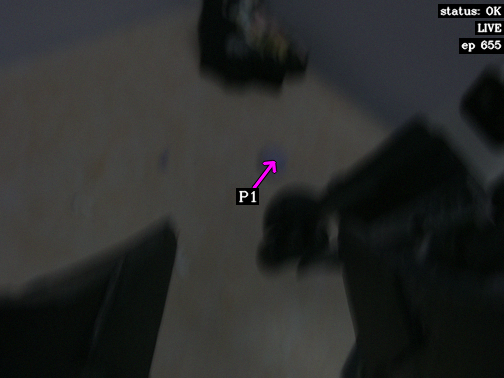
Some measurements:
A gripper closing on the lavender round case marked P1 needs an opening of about 5 cm.
